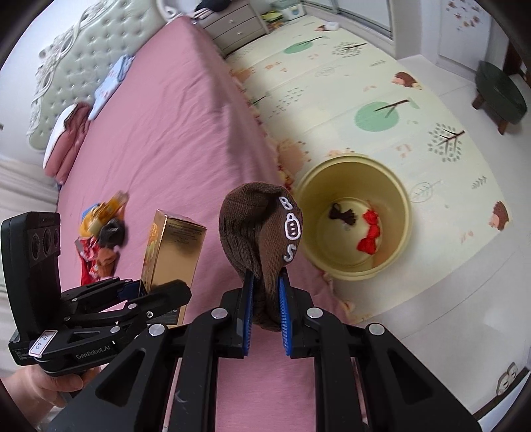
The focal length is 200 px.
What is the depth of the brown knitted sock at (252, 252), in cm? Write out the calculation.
True size ≈ 4.3 cm
Edge pixels: (222, 246), (291, 261)
Size in the image = sqrt((291 - 222)^2 + (261 - 246)^2) = 71 px
Distance from the camera = focal length * true size / size in the image = 200 * 4.3 / 71 = 12.1 cm
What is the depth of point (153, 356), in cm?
4.9
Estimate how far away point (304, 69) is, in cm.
87.0
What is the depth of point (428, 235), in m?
0.544
